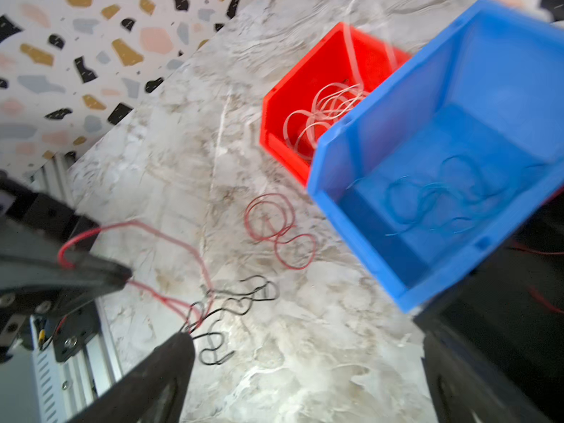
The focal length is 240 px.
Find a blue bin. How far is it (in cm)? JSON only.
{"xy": [441, 162], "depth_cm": 29.9}
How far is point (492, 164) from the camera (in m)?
0.283
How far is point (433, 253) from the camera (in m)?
0.269
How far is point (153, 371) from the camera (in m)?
0.074
